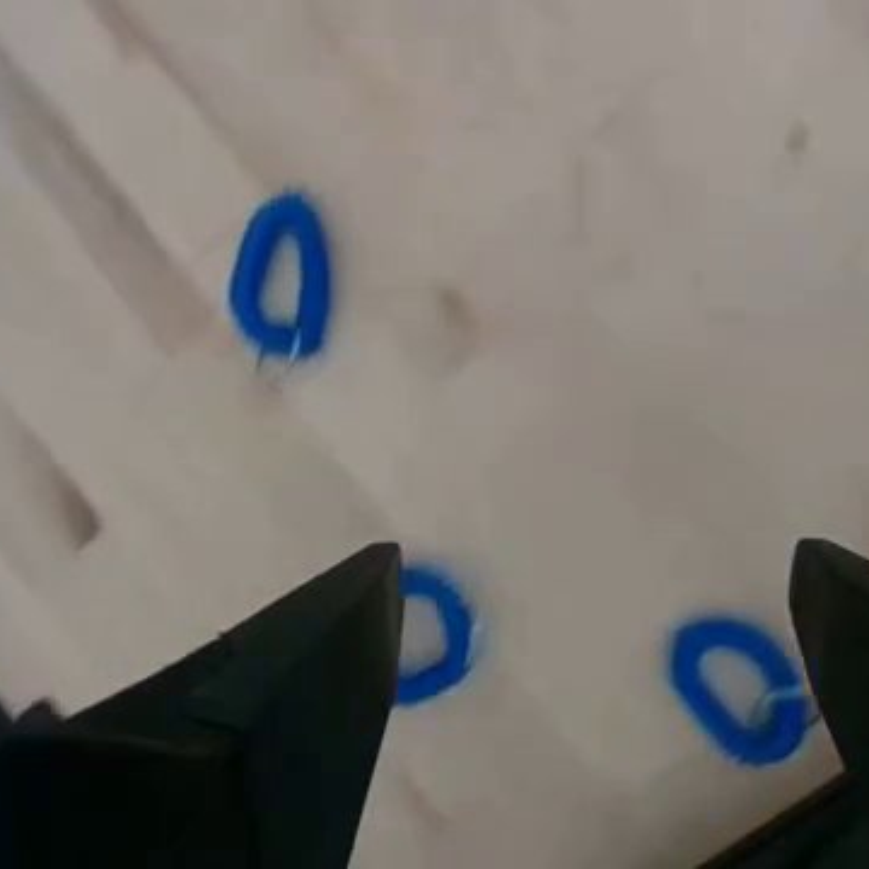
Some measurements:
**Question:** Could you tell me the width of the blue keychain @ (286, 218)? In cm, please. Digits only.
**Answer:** 3.7

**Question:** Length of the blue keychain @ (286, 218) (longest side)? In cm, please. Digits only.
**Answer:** 5.9

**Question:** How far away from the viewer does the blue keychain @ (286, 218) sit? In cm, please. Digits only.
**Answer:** 28.9

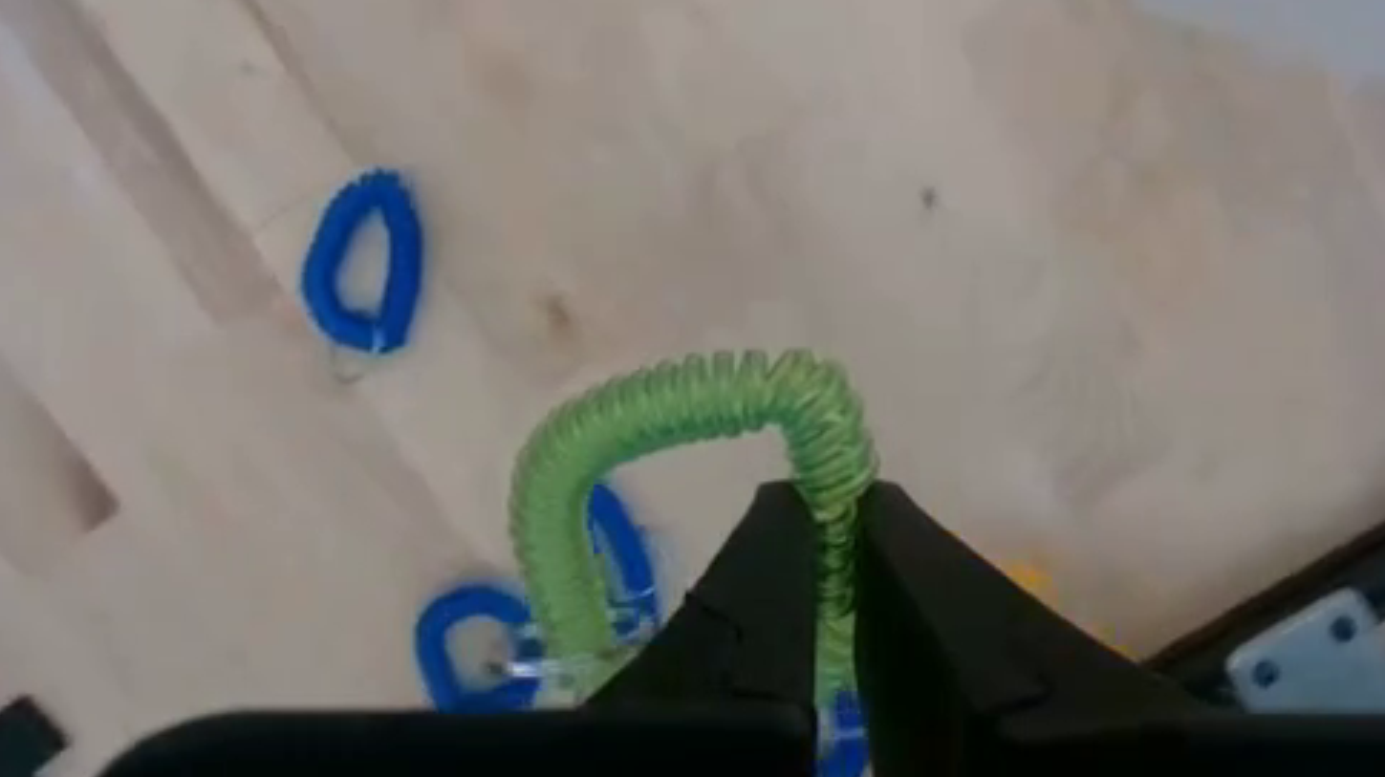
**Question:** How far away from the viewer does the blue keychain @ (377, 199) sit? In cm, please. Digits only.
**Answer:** 30.3

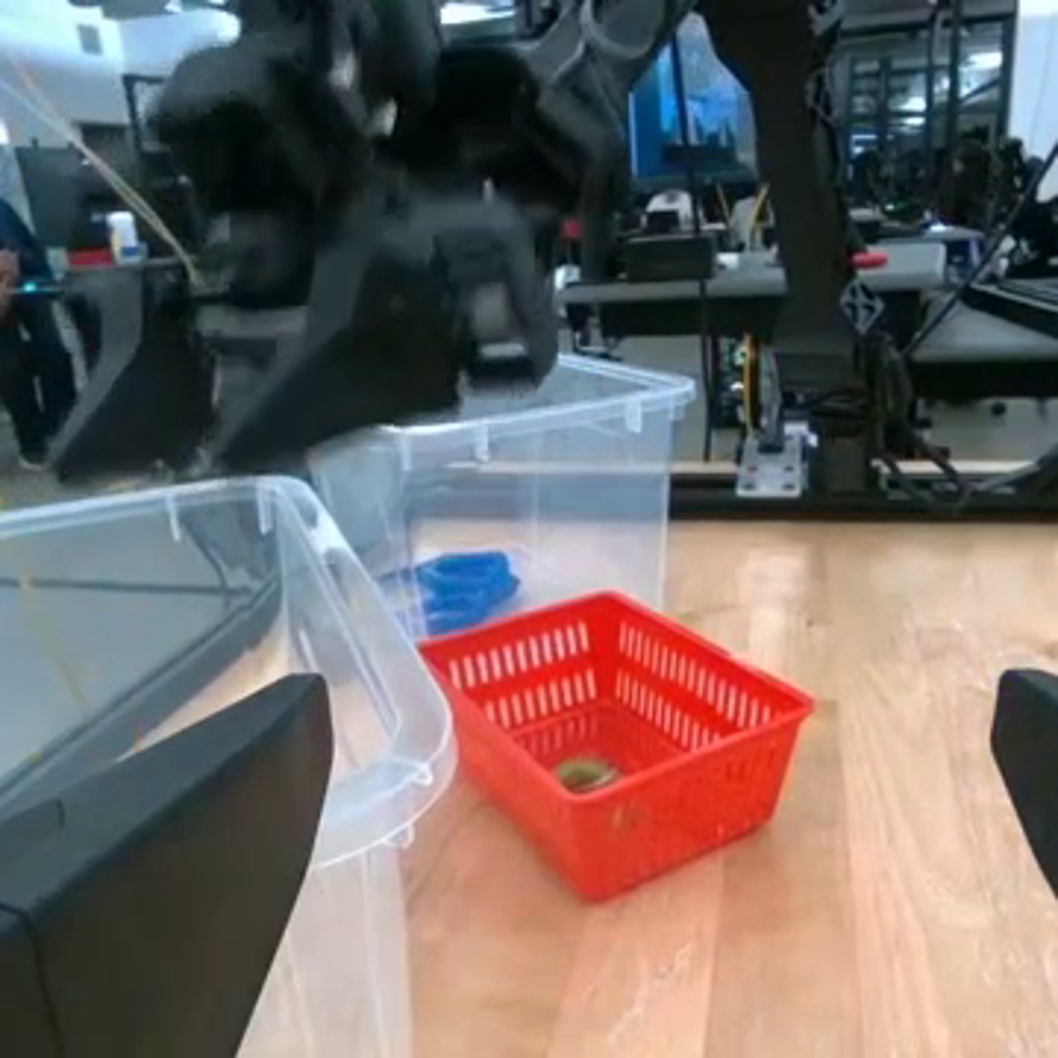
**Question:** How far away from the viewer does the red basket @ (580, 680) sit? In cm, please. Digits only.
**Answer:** 46.1

